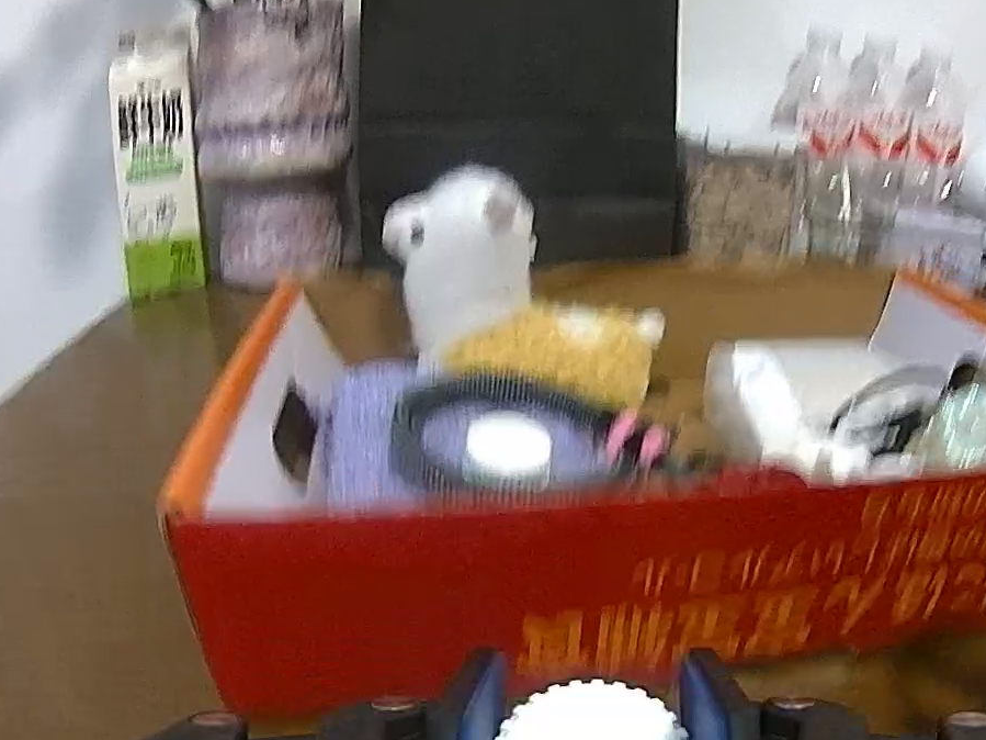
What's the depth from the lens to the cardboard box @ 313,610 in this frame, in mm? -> 198
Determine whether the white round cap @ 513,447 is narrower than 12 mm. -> No.
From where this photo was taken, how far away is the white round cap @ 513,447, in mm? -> 272
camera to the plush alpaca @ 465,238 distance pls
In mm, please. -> 328
